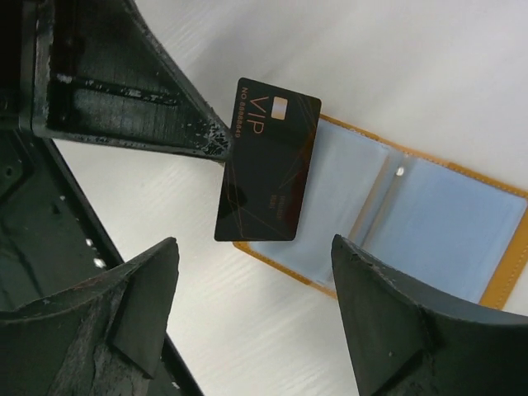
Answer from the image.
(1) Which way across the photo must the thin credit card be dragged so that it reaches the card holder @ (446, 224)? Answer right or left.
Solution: Right.
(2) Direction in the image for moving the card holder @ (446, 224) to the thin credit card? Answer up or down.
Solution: Up.
